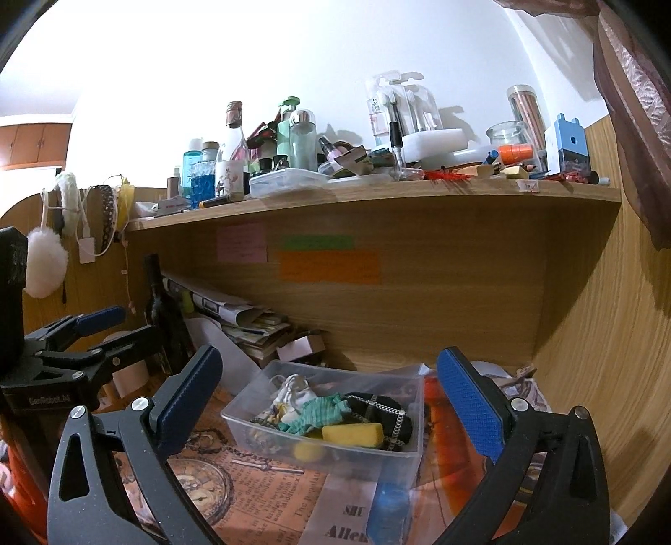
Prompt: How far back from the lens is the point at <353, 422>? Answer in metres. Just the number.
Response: 0.29

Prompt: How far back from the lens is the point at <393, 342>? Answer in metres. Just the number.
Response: 0.47

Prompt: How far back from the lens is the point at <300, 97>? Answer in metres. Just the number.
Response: 0.45

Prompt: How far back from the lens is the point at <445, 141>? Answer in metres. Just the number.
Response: 0.24

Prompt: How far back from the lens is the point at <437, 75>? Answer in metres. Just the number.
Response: 0.35

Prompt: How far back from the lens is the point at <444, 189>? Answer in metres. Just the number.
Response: 0.20

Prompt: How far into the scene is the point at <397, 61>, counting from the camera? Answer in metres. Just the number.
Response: 0.36

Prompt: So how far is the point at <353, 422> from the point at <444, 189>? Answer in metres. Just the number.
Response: 0.28

